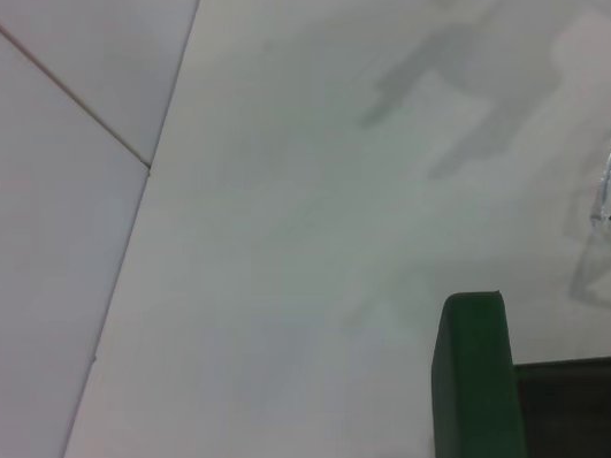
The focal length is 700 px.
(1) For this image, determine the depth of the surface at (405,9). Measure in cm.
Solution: around 45.3 cm
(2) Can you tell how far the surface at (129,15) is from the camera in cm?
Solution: around 49.2 cm
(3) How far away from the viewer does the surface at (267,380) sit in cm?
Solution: around 35.0 cm
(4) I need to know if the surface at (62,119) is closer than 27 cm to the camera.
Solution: no
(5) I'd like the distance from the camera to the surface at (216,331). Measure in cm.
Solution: around 38.2 cm
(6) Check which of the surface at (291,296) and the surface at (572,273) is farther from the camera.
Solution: the surface at (291,296)
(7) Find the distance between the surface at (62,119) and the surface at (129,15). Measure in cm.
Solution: around 11.1 cm
